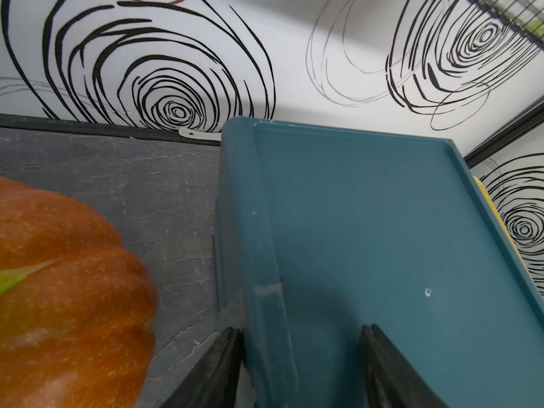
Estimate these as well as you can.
Euclidean distance to the orange pumpkin from fingertips ... 14.3cm
